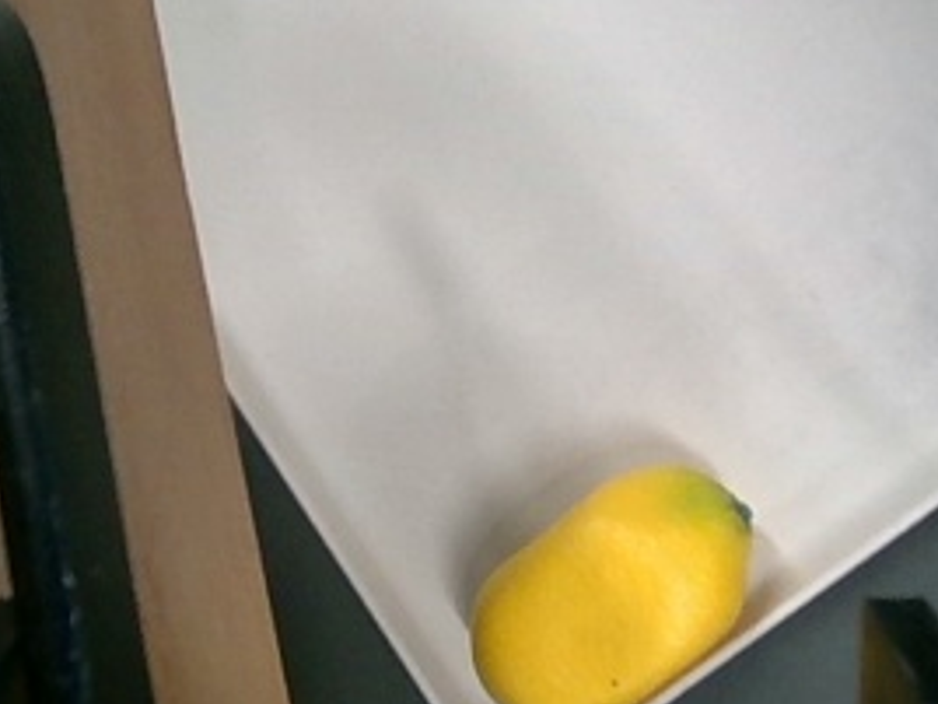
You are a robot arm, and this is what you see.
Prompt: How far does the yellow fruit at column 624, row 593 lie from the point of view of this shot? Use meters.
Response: roughly 0.337 meters

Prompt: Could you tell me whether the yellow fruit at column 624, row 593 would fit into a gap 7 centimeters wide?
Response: yes

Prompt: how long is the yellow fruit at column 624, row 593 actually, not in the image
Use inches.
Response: roughly 3.2 inches

